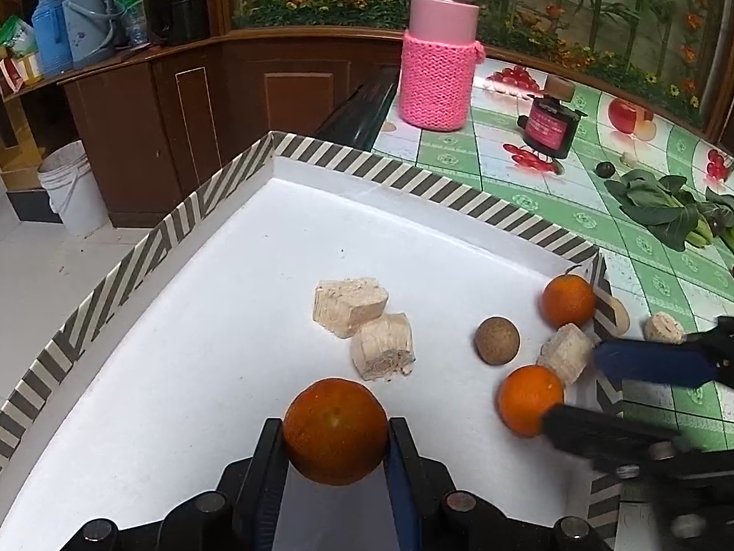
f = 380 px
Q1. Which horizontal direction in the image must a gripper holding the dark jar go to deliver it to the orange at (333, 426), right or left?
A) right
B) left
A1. B)

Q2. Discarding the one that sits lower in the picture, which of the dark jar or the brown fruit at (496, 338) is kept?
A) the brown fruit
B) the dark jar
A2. B)

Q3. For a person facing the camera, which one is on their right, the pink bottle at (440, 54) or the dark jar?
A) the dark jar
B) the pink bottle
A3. B)

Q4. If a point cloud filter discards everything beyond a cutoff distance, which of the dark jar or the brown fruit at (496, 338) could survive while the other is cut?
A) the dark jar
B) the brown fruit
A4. B)

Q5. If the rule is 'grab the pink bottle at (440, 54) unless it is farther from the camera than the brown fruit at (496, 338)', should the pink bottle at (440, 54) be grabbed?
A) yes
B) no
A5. B)

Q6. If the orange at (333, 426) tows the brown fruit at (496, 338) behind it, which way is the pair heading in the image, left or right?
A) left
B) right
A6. A)

